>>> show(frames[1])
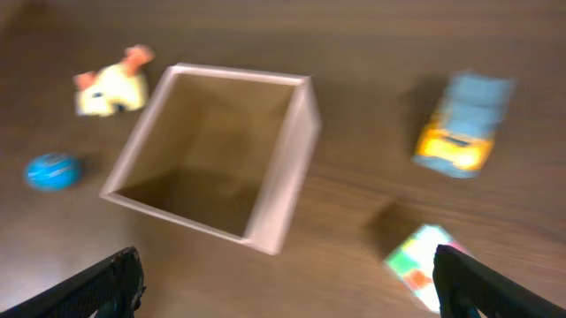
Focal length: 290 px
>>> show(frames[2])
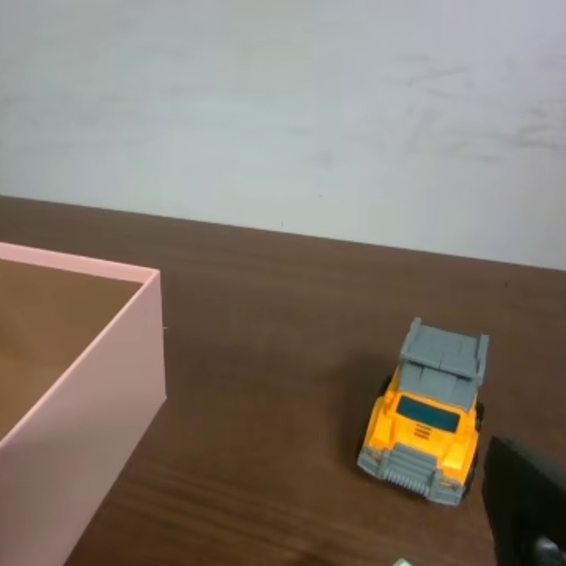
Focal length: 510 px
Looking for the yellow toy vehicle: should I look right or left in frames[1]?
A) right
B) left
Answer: A
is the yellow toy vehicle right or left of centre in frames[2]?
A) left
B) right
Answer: B
